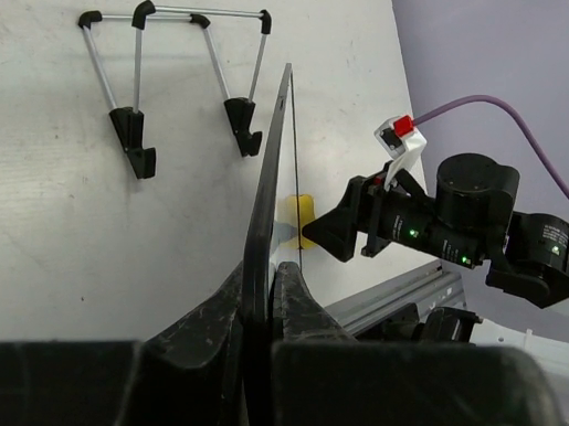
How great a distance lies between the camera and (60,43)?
0.403 meters

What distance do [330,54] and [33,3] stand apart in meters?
0.429

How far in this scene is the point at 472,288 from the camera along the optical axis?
891 millimetres

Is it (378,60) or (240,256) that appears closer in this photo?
(240,256)

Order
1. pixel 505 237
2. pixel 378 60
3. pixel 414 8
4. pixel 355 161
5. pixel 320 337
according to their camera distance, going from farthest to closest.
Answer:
pixel 414 8 → pixel 378 60 → pixel 355 161 → pixel 505 237 → pixel 320 337

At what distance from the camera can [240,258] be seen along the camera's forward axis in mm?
518

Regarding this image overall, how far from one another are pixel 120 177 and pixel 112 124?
0.053m

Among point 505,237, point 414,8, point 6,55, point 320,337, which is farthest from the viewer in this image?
point 414,8

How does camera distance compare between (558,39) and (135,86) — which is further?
(558,39)

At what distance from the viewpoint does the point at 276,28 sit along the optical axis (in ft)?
2.004

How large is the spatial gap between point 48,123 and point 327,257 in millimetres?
391

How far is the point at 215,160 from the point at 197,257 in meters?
0.117

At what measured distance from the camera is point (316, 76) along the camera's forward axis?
25.97 inches

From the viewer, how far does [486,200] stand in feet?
1.274

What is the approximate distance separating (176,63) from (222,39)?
84 millimetres

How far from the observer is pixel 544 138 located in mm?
747

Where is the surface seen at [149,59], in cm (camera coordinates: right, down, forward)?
(-14.5, -16.6, 46.7)

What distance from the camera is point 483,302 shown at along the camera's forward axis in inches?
34.53

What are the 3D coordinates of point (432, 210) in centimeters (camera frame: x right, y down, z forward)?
(15.2, -0.3, 44.6)

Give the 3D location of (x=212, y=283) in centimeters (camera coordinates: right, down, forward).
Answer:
(-8.1, 7.9, 48.6)

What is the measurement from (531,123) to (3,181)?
31.00 inches

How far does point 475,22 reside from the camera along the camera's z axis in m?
0.800
